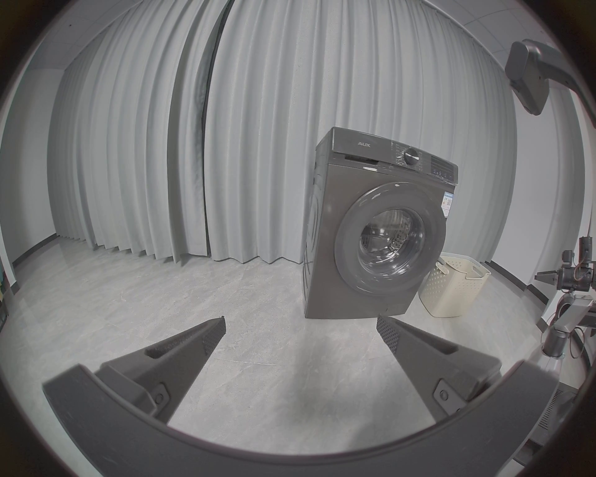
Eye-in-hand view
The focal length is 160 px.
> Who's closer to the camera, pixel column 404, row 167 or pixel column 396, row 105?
Comparing pixel column 404, row 167 and pixel column 396, row 105, the smaller distance from the camera belongs to pixel column 404, row 167.
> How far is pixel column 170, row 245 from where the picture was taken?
The camera's distance to pixel column 170, row 245 comes out to 37.7 in.
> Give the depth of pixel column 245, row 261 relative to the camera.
Pixel column 245, row 261 appears at a camera distance of 46.9 in.
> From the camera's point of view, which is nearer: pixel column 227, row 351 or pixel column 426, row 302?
Out of pixel column 227, row 351 and pixel column 426, row 302, closest to the camera is pixel column 227, row 351.
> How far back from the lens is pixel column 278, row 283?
The photo places pixel column 278, row 283 at a depth of 40.5 in.
